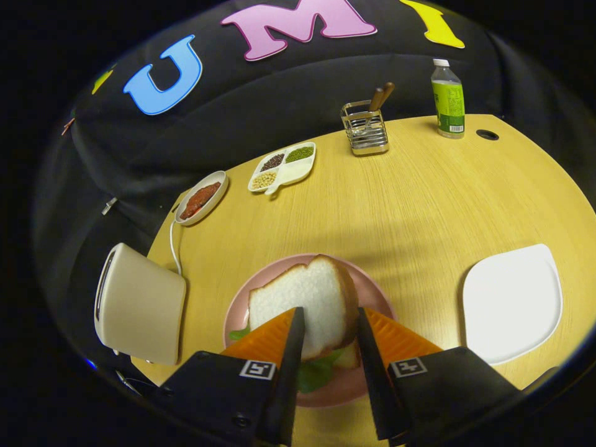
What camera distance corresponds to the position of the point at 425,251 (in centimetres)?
19.5

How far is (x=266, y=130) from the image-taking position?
54.4 centimetres

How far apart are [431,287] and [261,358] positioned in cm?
17.8

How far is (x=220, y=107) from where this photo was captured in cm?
47.2

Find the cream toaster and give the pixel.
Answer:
(139, 304)

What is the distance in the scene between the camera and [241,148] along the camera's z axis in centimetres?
60.0

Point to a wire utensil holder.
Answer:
[365,127]

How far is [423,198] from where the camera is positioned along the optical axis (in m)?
0.242

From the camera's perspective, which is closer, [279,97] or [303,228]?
[303,228]

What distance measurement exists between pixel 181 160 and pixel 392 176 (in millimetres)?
701

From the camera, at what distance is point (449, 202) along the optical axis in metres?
0.218

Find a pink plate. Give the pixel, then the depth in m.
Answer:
(378, 298), 0.165 m

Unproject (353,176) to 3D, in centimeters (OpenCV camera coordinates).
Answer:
(9.4, -9.6, 33.6)

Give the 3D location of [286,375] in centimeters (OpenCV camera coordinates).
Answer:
(-0.9, 7.7, 6.6)

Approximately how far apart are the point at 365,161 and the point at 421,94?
0.374 metres

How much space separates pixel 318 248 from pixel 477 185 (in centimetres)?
26.5

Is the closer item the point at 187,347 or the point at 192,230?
the point at 187,347

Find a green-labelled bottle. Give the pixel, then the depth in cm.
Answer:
[447, 99], 22.4 cm

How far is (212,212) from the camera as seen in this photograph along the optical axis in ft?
1.553

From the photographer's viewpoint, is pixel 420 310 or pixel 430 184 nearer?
pixel 420 310

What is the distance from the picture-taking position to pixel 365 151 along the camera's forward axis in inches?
13.77
